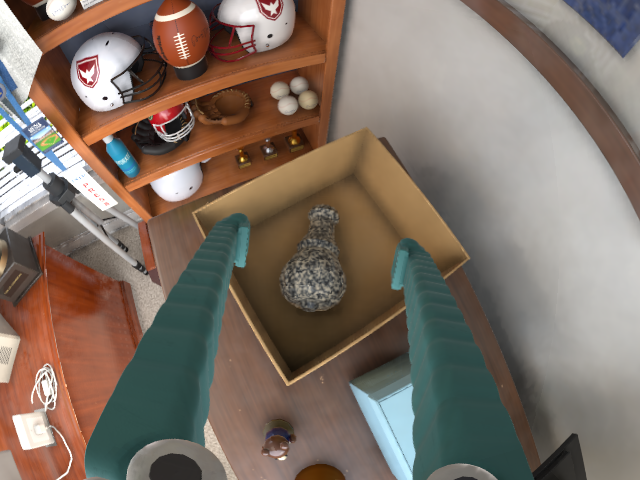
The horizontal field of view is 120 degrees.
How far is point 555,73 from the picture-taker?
0.257 meters

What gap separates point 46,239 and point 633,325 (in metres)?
2.341

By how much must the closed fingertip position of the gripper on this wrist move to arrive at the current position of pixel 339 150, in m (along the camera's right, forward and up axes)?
(0.030, 0.176, 0.154)

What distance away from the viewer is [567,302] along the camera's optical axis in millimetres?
399

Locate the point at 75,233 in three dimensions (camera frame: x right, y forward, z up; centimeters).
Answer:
(-146.8, 142.2, 3.9)

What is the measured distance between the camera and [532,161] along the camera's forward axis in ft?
1.288

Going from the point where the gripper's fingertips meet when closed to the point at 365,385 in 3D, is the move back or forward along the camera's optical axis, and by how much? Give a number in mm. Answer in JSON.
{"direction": "forward", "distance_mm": 73}

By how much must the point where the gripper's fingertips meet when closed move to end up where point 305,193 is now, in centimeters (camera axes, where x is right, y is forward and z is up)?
(-2.8, 24.5, 9.4)

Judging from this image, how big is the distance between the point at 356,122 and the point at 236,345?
774 millimetres

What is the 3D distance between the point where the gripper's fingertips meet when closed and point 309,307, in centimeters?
15.4

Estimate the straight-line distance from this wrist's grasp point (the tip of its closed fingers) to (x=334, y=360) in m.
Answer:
0.253

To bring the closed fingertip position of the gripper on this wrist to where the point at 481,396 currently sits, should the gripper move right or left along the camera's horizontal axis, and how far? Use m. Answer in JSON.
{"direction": "right", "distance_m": 0.048}

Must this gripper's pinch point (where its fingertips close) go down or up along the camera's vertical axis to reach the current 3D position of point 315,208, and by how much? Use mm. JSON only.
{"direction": "up", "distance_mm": 61}

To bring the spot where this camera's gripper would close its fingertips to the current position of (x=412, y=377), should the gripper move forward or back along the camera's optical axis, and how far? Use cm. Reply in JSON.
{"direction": "back", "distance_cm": 17.8}

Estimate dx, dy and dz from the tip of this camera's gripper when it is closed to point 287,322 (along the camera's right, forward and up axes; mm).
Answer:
(-55, 181, -125)

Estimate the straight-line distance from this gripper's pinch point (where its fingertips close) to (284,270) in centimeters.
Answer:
15.9

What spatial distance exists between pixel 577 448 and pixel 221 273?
0.565 meters

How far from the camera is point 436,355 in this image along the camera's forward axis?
101 millimetres

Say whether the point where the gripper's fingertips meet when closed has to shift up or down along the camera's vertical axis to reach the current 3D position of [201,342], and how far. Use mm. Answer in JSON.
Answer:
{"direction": "down", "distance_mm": 24}

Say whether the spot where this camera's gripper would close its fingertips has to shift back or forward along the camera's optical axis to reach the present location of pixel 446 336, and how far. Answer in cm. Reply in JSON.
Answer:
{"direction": "back", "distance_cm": 18.8}
